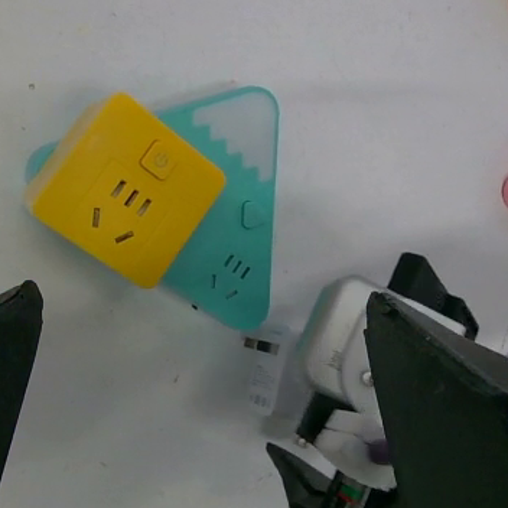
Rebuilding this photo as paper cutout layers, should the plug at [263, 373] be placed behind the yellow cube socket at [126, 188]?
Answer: yes
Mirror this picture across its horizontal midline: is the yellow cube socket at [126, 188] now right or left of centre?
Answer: left
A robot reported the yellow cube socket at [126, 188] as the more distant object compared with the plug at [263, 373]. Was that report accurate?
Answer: no
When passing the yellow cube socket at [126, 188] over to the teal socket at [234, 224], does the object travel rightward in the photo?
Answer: yes
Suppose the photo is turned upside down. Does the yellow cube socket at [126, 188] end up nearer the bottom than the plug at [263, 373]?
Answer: yes
